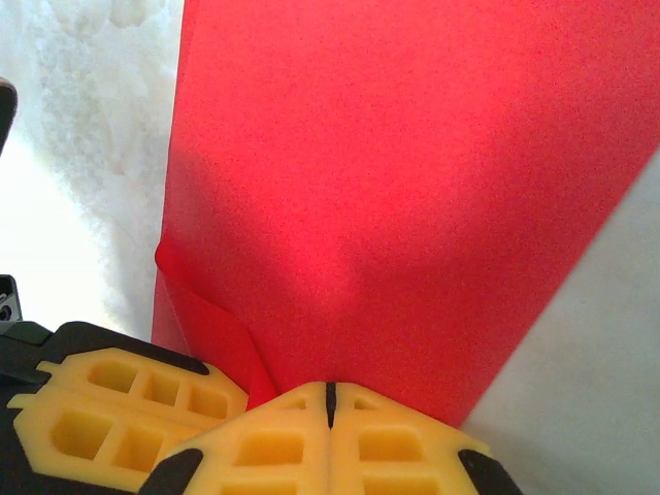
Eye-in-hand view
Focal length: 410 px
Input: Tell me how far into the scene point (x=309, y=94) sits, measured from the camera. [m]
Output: Estimated at 0.077 meters.
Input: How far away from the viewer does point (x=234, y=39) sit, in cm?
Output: Roughly 8.5 centimeters from the viewpoint.
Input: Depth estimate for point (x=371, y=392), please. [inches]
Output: I'd say 3.3 inches.
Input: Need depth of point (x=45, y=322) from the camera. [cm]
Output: Approximately 22.5 centimeters.
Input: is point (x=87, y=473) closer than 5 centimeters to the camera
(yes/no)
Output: No.
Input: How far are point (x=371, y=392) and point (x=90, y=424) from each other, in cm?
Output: approx 5.9 centimeters
